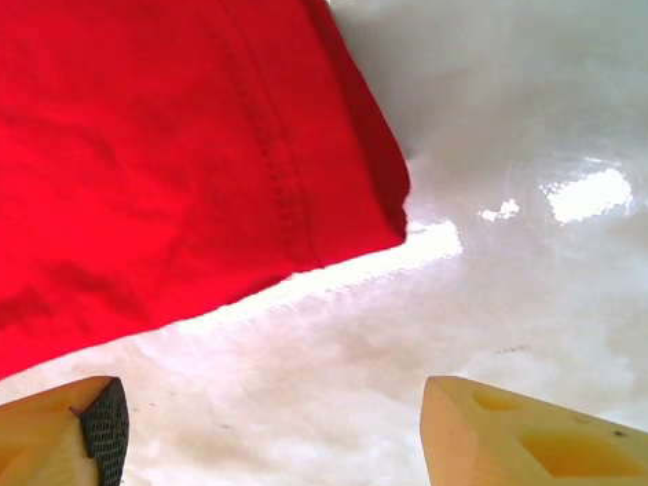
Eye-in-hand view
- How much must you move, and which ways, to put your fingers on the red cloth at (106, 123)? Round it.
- 4 centimeters left, 3 centimeters up, 5 centimeters forward
